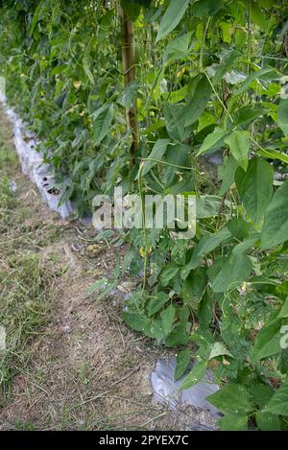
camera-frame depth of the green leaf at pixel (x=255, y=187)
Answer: Roughly 131.7cm from the viewpoint.
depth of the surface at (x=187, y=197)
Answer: Roughly 158.2cm from the viewpoint.
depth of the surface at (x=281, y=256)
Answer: Roughly 140.9cm from the viewpoint.
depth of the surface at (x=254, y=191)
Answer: Roughly 131.7cm from the viewpoint.
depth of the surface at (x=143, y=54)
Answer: Roughly 174.3cm from the viewpoint.
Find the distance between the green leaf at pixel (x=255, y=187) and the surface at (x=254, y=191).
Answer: Close to 0.8cm.
